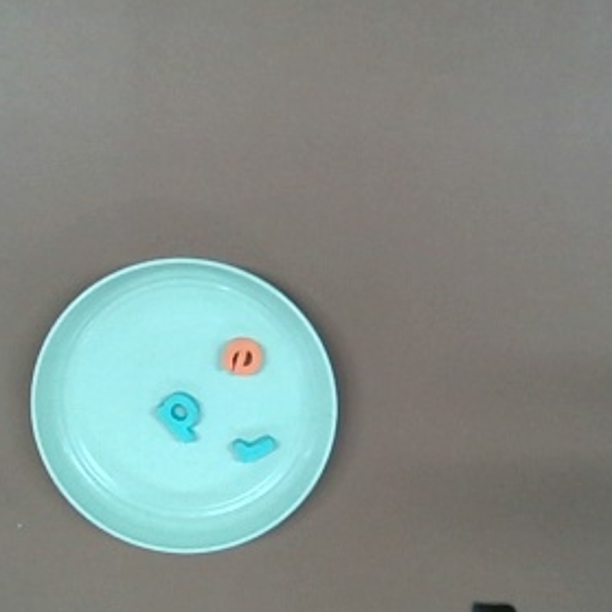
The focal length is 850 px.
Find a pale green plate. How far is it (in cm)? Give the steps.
Position in the image: (95, 409)
Endpoints: (31, 406), (338, 406)
Apparent size = 338 - 31 = 307 px
Real size ~ 20.0 cm
Distance = focal length * real size / apparent size = 850 * 20.0 / 307 = 55.4 cm
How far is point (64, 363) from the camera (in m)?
0.557
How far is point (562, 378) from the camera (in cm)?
56.8
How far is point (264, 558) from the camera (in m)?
0.592
